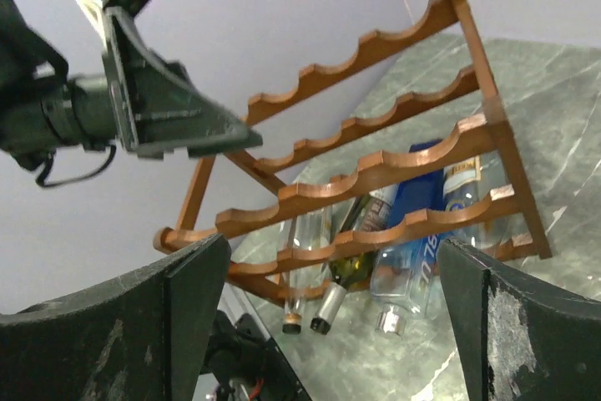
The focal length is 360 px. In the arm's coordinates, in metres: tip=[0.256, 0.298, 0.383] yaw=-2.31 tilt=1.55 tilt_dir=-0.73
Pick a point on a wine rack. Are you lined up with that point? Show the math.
Wine rack: at (362, 180)
Where the gripper would land if lowered straight down: (514, 395)
Gap right in the picture ≈ -0.049 m
Gap up in the picture ≈ 0.150 m
Picture right, in the arm's axes = (cos(yaw), sin(yaw)) = (cos(-2.31), sin(-2.31)) = (-0.674, -0.739)
Picture up, in the arm's axes = (-sin(yaw), cos(yaw)) = (0.739, -0.674)
Move = gap right × picture right + gap up × picture up = -0.049 × (-0.674, -0.739) + 0.150 × (0.739, -0.674) = (0.144, -0.065) m
Goal = tip + move = (0.256, 0.298) + (0.144, -0.065) = (0.400, 0.233) m
Distance to move = √(0.144² + (-0.065)²) = 0.158 m
Lined up (within 0.02 m)? 0.158 ≥ 0.02, so no
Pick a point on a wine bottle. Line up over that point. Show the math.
Wine bottle: at (354, 267)
Where the gripper would land if lowered straight down: (514, 395)
Gap right in the picture ≈ -0.167 m
Gap up in the picture ≈ 0.175 m
Picture right, in the arm's axes = (cos(yaw), sin(yaw)) = (cos(-2.31), sin(-2.31)) = (-0.674, -0.739)
Picture up, in the arm's axes = (-sin(yaw), cos(yaw)) = (0.739, -0.674)
Move = gap right × picture right + gap up × picture up = -0.167 × (-0.674, -0.739) + 0.175 × (0.739, -0.674) = (0.242, 0.005) m
Goal = tip + move = (0.256, 0.298) + (0.242, 0.005) = (0.498, 0.303) m
Distance to move = √(0.242² + 0.005²) = 0.242 m
Lined up to begin with (within 0.02 m)? 0.242 ≥ 0.02, so no
